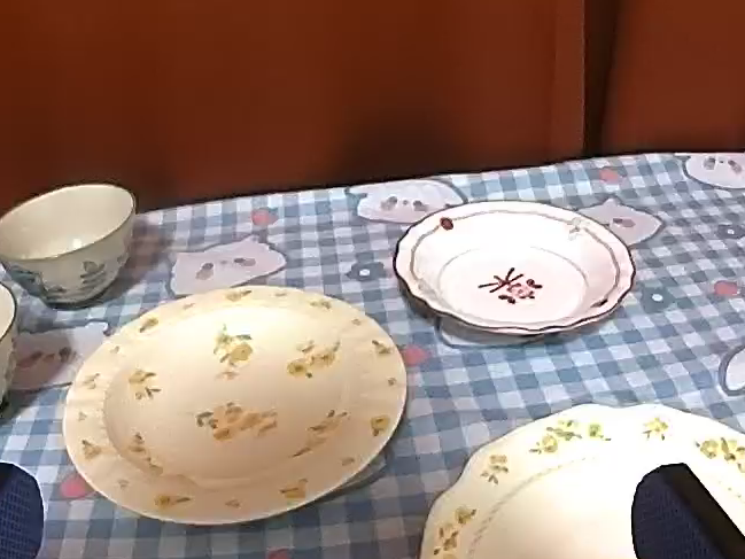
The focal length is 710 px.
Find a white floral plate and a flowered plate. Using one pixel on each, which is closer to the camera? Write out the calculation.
White floral plate: pixel (230, 405), depth ≈ 43.6 cm
Flowered plate: pixel (498, 265), depth ≈ 54.4 cm
Compare the depths: 43.6 < 54.4
Answer: white floral plate
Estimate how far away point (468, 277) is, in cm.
53.5
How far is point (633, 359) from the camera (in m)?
0.448
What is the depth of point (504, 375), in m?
0.449
